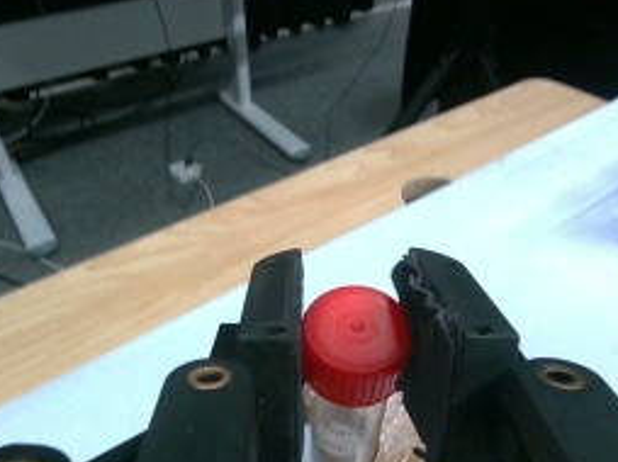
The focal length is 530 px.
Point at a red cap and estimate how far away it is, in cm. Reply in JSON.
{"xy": [356, 331], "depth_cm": 8.5}
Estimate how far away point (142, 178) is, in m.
1.48
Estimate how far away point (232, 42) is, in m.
1.59
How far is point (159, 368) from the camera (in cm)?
25.3
